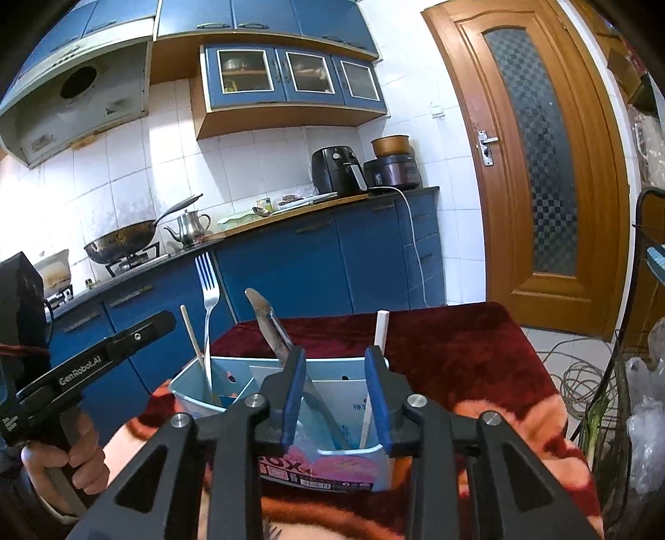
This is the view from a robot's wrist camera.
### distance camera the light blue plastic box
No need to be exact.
Estimated at 23 centimetres.

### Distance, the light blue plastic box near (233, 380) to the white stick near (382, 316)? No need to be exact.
Somewhere around 16 centimetres.

